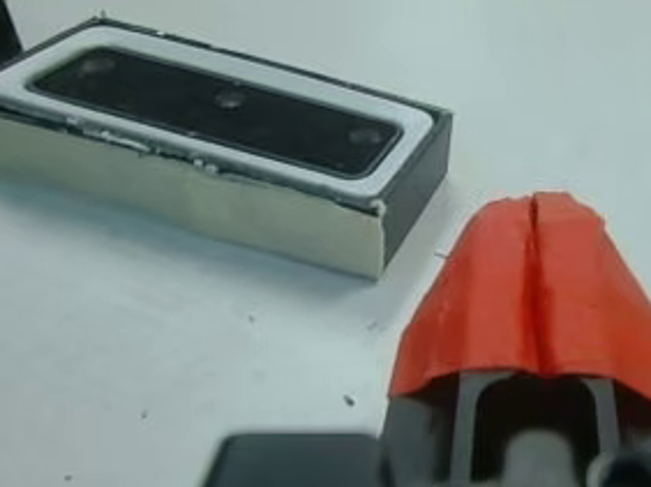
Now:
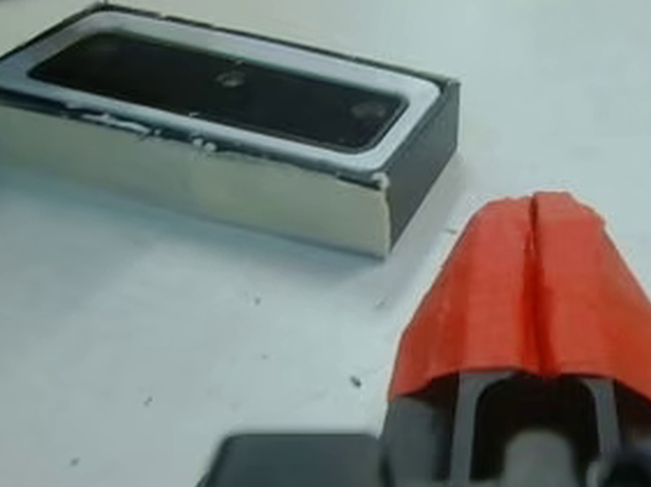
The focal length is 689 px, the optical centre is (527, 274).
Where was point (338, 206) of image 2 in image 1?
[334, 228]
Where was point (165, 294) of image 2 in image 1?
[159, 310]
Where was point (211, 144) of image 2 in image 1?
[212, 165]
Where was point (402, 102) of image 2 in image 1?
[398, 130]
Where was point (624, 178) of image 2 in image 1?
[606, 210]
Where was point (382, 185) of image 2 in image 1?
[379, 212]
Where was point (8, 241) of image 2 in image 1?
[0, 252]
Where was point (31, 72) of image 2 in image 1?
[27, 85]
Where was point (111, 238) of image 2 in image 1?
[105, 253]
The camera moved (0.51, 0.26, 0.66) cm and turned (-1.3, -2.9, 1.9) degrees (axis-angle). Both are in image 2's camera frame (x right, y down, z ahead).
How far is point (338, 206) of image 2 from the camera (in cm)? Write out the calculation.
Match in image 1: (334, 228)
Lens distortion: small
Without the rotation = (334, 228) rotated by (1.3, 2.9, -1.9) degrees = (369, 219)
Disparity in x = 369 - 338 = 31 px
Pixels from centre = 369 - 527 = -158 px
Depth = (focal length * move right - pixels from centre * move ahead) / disparity = (689 * 0.51 - (-158) * 0.66) / 31 = (351.39 - (-104.28)) / 31 = 455.67 / 31 = 14.7 cm
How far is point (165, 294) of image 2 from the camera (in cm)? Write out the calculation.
Match in image 1: (159, 310)
Lens distortion: small
Without the rotation = (159, 310) rotated by (1.3, 2.9, -1.9) degrees = (204, 305)
Disparity in x = 204 - 165 = 39 px
Pixels from centre = 204 - 527 = -323 px
Depth = (focal length * move right - pixels from centre * move ahead) / disparity = (689 * 0.51 - (-323) * 0.66) / 39 = (351.39 - (-213.18)) / 39 = 564.57 / 39 = 14.5 cm
